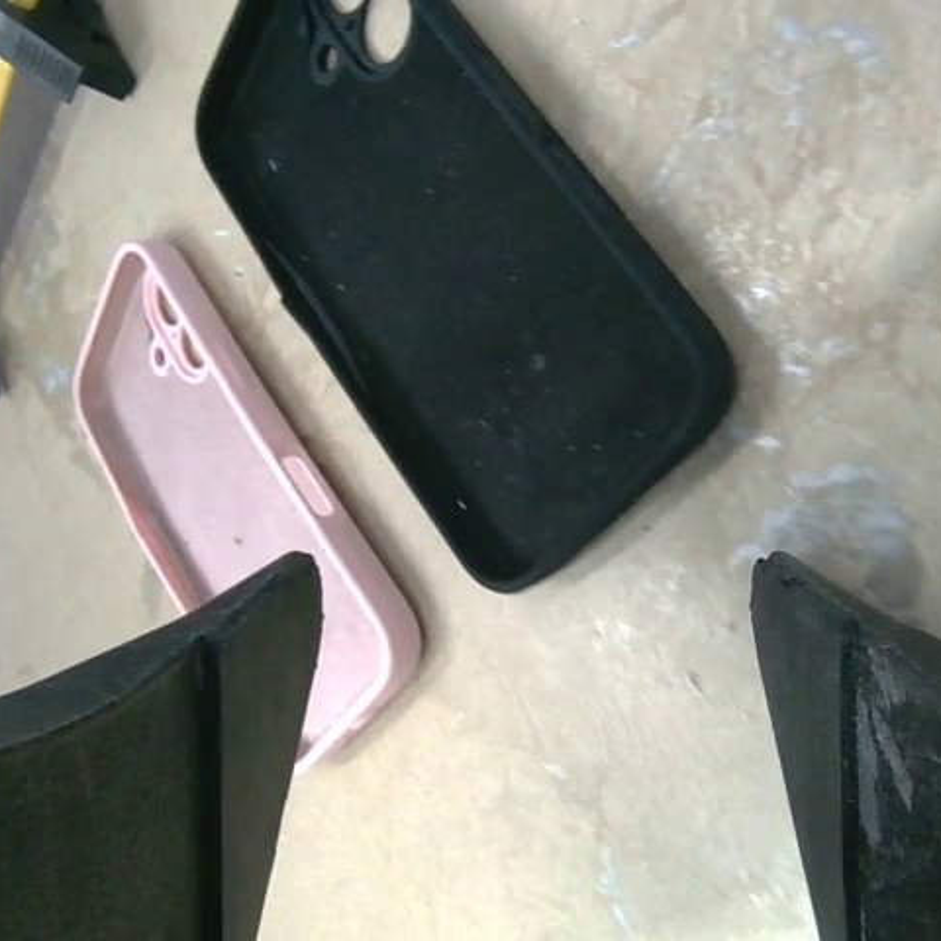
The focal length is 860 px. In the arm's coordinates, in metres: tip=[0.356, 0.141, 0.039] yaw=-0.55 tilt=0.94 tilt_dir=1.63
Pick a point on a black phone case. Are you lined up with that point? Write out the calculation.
Black phone case: pixel (520, 344)
Where the gripper would land if lowered vertically: (626, 540)
Gap right in the picture ≈ -0.023 m
Gap up in the picture ≈ 0.039 m
Picture right, in the arm's axes = (cos(yaw), sin(yaw)) = (cos(-0.55), sin(-0.55)) = (0.853, -0.523)
Picture up, in the arm's axes = (-sin(yaw), cos(yaw)) = (0.523, 0.853)
Move = gap right × picture right + gap up × picture up = -0.023 × (0.853, -0.523) + 0.039 × (0.523, 0.853) = (0.001, 0.045) m
Target = tip + move = (0.356, 0.141) + (0.001, 0.045) = (0.357, 0.186) m
Length of the move = √(0.001² + 0.045²) = 0.045 m
Lined up (within 0.02 m)? 0.045 ≥ 0.02, so no
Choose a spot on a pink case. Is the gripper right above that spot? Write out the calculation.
Pink case: pixel (220, 489)
Where the gripper would land if lowered vertically: (626, 540)
Gap right in the picture ≈ -0.135 m
Gap up in the picture ≈ -0.003 m
Picture right, in the arm's axes = (cos(yaw), sin(yaw)) = (cos(-0.55), sin(-0.55)) = (0.853, -0.523)
Picture up, in the arm's axes = (-sin(yaw), cos(yaw)) = (0.523, 0.853)
Move = gap right × picture right + gap up × picture up = -0.135 × (0.853, -0.523) + (-0.003) × (0.523, 0.853) = (-0.117, 0.068) m
Target = tip + move = (0.356, 0.141) + (-0.117, 0.068) = (0.239, 0.209) m
Length of the move = √((-0.117)² + 0.068²) = 0.135 m
Lined up (within 0.02 m)? 0.135 ≥ 0.02, so no
